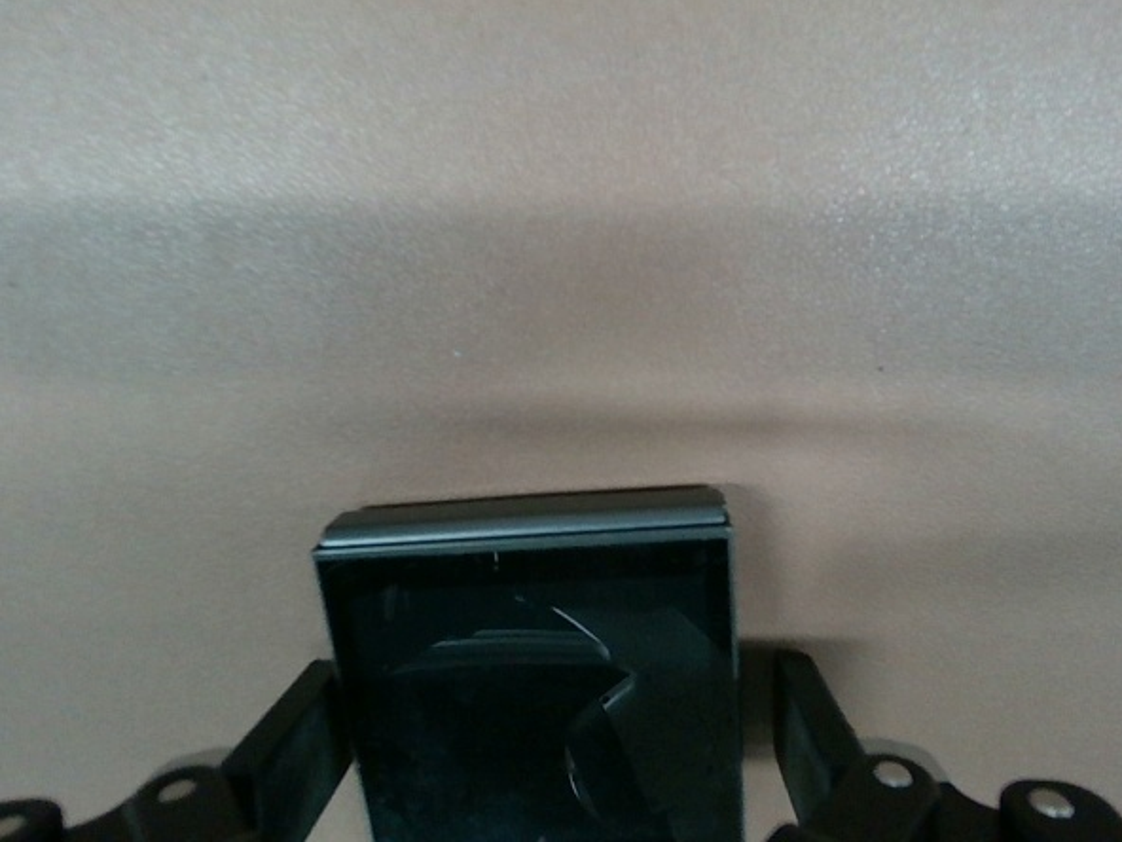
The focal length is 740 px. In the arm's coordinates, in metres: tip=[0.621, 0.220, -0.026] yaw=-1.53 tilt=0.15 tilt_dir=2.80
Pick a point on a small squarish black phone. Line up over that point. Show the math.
Small squarish black phone: at (531, 681)
Going straight down, the gripper lands at: (566, 673)
Error right in the image ≈ -0.001 m
Error up in the image ≈ 0.021 m
Image right, in the arm's axes = (cos(yaw), sin(yaw)) = (cos(-1.53), sin(-1.53)) = (0.041, -0.999)
Image up, in the arm's axes = (-sin(yaw), cos(yaw)) = (0.999, 0.041)
Move = error right * image right + error up * image up = -0.001 * (0.041, -0.999) + 0.021 * (0.999, 0.041) = (0.021, 0.002) m
Target = tip + move = (0.621, 0.220) + (0.021, 0.002) = (0.642, 0.222) m
Distance to move = sqrt(0.021^2 + 0.002^2) = 0.021 m
Lined up already (within 0.02 m)? 0.021 >= 0.02, so no
